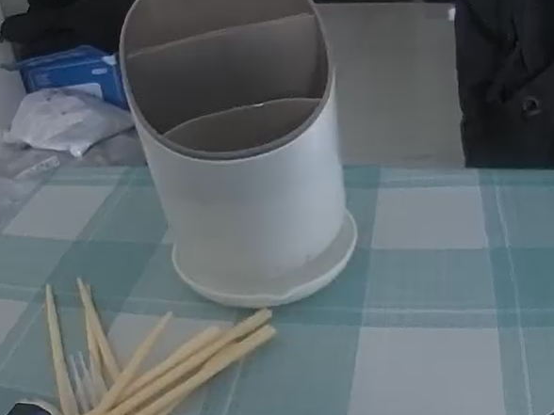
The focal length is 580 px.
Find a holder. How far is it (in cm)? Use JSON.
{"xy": [250, 192], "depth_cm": 28.8}
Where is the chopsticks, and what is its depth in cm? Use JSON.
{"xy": [146, 399], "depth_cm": 28.9}
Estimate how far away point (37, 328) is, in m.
0.342
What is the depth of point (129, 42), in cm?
30.1
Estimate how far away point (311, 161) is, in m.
0.296
